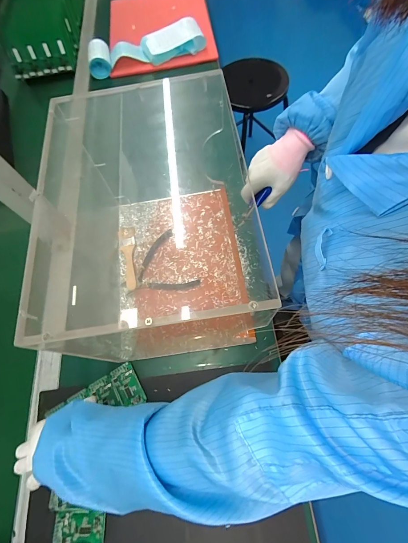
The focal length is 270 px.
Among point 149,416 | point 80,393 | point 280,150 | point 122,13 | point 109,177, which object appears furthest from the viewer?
point 122,13

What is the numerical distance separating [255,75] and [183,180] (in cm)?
90.3

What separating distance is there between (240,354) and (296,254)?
0.448 metres

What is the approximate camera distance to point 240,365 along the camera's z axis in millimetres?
462

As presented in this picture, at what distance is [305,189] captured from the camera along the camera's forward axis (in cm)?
59.2

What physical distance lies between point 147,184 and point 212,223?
410 mm

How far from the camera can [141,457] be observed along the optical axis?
23.7cm

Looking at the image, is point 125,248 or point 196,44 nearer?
point 125,248

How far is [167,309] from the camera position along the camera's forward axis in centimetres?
50.8

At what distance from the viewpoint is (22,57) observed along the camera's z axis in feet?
2.689

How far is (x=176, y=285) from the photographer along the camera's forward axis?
0.524 meters

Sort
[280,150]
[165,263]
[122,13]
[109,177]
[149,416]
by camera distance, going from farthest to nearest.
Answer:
[122,13], [109,177], [165,263], [280,150], [149,416]

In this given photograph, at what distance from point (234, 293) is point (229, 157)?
0.297 m

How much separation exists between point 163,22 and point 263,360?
4.371 feet

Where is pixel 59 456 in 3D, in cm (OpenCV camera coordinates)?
(-16.4, 21.0, 30.5)

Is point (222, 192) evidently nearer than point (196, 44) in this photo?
Yes

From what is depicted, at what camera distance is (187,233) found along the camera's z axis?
570 mm

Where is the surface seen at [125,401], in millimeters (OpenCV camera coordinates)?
(-132, 216, 448)

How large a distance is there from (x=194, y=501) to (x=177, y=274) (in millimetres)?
362

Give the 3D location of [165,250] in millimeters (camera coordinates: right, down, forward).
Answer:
(-81, -45, 558)

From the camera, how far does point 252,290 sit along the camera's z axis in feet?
1.682

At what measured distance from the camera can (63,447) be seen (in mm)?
308

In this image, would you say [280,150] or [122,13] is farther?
[122,13]
